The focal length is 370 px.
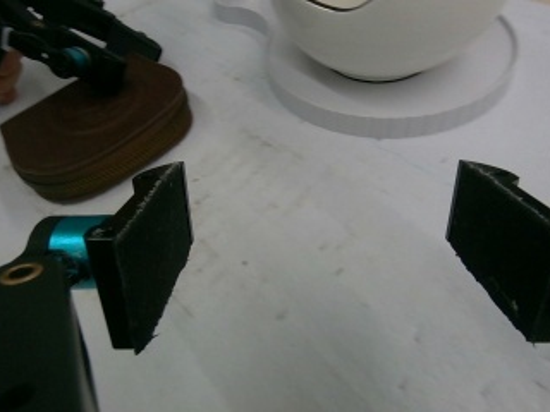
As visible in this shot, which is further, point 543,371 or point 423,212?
point 423,212

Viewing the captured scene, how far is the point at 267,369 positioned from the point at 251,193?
0.300 ft

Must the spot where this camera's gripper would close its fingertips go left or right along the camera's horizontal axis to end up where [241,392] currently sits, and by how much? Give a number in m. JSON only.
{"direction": "left", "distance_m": 0.026}

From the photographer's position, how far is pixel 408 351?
14.2cm

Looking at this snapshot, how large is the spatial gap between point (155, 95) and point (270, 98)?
2.87 inches

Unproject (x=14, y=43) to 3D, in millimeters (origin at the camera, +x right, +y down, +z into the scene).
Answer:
(-144, -90, 212)

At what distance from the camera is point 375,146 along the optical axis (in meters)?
0.21

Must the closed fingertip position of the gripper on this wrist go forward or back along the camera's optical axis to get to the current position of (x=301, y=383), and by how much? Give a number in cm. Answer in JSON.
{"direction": "forward", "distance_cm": 2.9}

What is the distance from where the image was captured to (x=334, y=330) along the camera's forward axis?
0.15m

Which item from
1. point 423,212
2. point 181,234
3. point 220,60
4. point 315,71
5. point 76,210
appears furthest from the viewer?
point 220,60

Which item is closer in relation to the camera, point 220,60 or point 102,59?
point 102,59

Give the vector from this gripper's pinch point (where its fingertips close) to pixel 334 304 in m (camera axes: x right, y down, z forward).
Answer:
(0.012, 0.036, 0.046)

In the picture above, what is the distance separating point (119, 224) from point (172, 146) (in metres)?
0.17

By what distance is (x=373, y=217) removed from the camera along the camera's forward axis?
182 mm

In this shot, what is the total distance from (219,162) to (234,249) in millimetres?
62

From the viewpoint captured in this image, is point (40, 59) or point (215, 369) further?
point (40, 59)

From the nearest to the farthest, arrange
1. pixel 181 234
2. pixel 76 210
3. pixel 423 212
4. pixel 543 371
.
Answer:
1. pixel 181 234
2. pixel 543 371
3. pixel 423 212
4. pixel 76 210

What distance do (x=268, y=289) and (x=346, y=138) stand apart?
4.04 inches

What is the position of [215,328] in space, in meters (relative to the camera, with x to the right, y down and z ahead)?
(-0.025, 0.052, 0.160)

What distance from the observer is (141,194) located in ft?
0.29

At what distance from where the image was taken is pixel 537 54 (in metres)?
0.24

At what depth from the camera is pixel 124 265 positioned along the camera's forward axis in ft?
0.25

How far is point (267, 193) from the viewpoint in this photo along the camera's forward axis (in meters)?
0.20

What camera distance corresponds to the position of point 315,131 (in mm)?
225

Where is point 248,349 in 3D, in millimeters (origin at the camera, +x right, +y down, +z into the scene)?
(-11, 58, 152)

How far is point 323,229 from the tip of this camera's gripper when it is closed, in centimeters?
7.1

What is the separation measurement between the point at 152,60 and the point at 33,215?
12.3 cm
